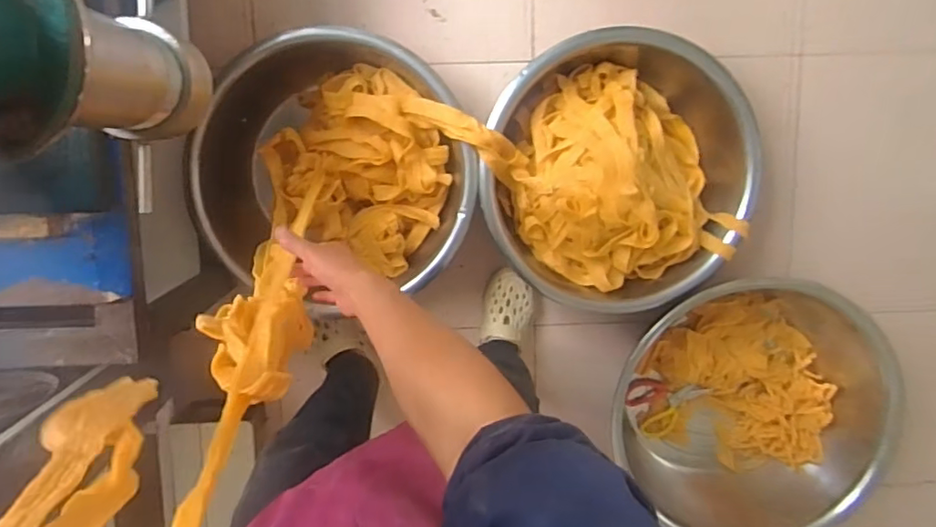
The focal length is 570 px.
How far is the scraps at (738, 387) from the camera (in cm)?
128.5
